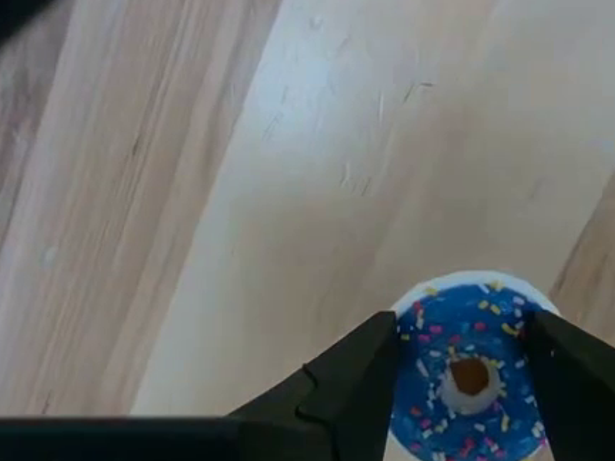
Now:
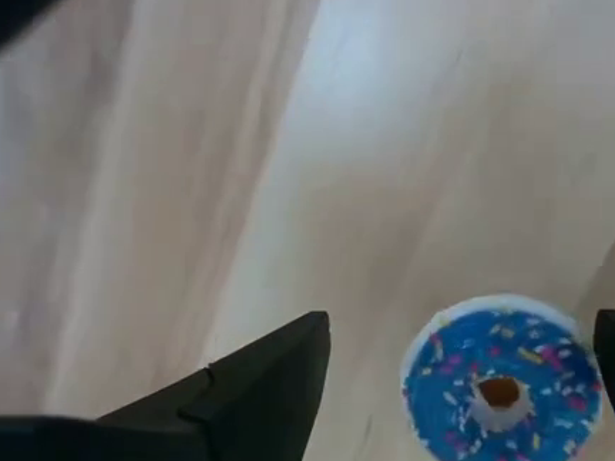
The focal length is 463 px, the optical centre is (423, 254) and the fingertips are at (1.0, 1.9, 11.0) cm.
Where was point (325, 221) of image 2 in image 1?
[276, 246]
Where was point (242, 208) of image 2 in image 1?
[186, 234]
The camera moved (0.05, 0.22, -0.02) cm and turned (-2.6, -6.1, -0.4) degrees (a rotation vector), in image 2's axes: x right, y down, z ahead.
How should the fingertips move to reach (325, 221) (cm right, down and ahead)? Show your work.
Same point in image 1: (276, 246)
Lens distortion: small
With the camera's turn undone = (276, 246) rotated by (2.6, 6.1, 0.4) degrees = (329, 225)
Shift in x = 329 - 325 = 4 px, too small to triangulate
Depth: about 11.8 cm
Right of the camera = (x - centre x) * depth / focal length = (325 - 423) * 11.8 / 463 = -2.5 cm
Down from the camera = (y - centre y) * depth / focal length = (221 - 254) * 11.8 / 463 = -0.8 cm
Offset = (right, down, depth) - fingertips = (-2.5, -0.8, 11.8) - (1.0, 1.9, 11.0) = (-3.5, -2.7, 0.8) cm
Is that point where the fingertips would close? no
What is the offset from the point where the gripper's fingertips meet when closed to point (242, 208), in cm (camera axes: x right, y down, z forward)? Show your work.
Same point in image 1: (186, 234)
Lens distortion: small
With the camera's turn undone = (186, 234) rotated by (2.6, 6.1, 0.4) degrees = (245, 213)
Shift in y = 213 - 208 = 5 px, too small to triangulate
Depth: about 12.0 cm
Right of the camera = (x - centre x) * depth / focal length = (242 - 423) * 12.0 / 463 = -4.7 cm
Down from the camera = (y - centre y) * depth / focal length = (208 - 254) * 12.0 / 463 = -1.2 cm
Offset = (right, down, depth) - fingertips = (-4.7, -1.2, 12.0) - (1.0, 1.9, 11.0) = (-5.7, -3.1, 1.0) cm
Is that point where the fingertips would close? no
